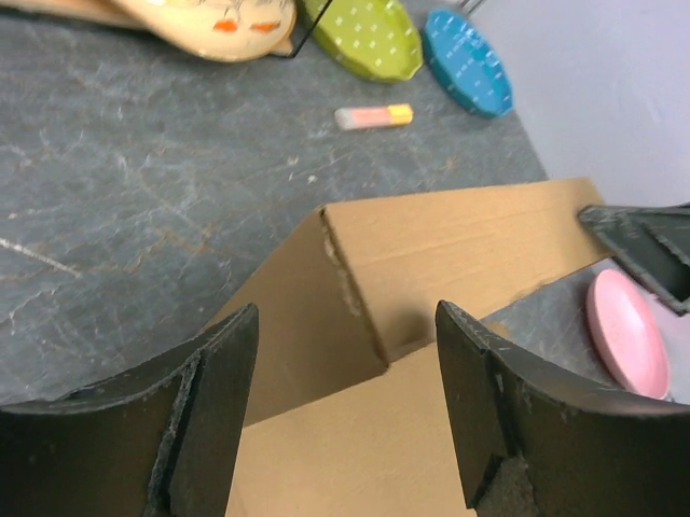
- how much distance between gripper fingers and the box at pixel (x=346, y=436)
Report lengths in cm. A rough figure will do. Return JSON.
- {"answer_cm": 20}
